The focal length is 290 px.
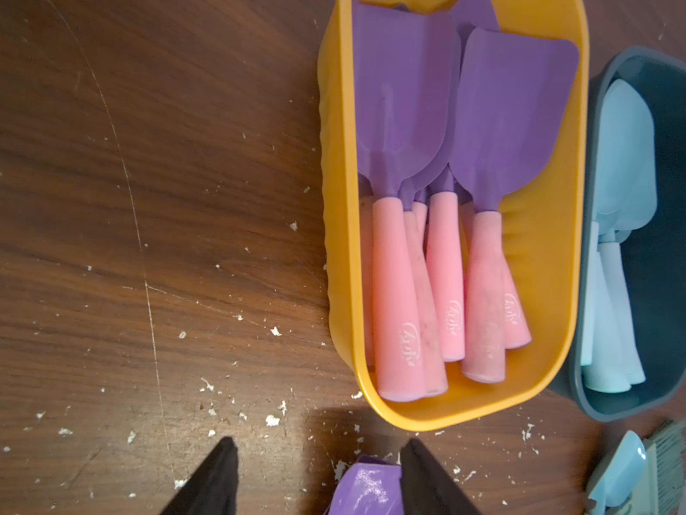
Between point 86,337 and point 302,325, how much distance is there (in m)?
0.125

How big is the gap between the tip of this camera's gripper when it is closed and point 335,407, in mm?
129

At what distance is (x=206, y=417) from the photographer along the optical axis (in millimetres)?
173

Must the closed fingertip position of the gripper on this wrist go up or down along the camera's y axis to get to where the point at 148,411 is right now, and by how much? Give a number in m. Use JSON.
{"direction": "down", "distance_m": 0.032}

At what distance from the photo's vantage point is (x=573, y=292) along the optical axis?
7.88 inches

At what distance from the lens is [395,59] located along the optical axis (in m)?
0.182

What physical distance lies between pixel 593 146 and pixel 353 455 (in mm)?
263

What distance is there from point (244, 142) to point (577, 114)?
0.210m

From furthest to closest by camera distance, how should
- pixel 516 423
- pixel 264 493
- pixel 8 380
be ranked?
1. pixel 516 423
2. pixel 264 493
3. pixel 8 380

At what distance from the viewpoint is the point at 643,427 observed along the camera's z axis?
0.398 m

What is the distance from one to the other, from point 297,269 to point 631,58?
266 mm

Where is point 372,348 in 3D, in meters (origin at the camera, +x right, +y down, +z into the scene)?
(0.016, 0.049, 0.167)

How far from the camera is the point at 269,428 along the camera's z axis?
19.0cm

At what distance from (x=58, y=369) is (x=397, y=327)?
7.36 inches

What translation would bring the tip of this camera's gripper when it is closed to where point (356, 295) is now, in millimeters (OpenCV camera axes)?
(15, -37, 50)

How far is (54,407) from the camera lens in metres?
0.139

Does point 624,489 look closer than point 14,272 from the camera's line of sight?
No

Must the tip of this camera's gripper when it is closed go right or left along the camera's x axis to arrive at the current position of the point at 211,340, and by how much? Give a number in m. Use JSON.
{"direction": "left", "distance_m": 0.074}

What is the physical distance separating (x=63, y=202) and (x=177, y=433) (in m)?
0.139

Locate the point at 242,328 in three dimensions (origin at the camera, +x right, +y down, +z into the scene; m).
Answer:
(-0.066, 0.044, 0.181)

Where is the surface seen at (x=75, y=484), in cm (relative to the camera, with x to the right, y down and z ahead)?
(-15.1, 12.0, 14.4)

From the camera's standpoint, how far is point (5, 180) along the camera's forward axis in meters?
0.129

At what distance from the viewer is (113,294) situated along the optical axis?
0.492 ft

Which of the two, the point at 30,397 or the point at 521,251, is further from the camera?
the point at 521,251

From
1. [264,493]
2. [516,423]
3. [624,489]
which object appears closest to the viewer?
[264,493]

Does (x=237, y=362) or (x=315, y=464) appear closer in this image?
(x=237, y=362)

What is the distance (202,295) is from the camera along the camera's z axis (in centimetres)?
17.0
